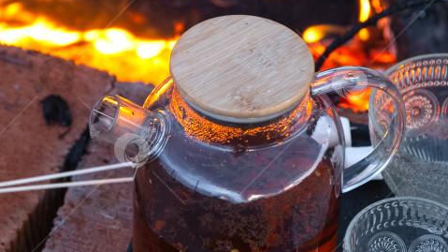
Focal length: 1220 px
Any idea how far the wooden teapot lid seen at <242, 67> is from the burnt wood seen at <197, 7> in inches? 21.8
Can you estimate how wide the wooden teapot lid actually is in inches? 3.4
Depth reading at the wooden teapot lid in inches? 29.0
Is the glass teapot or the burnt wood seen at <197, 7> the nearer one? glass teapot
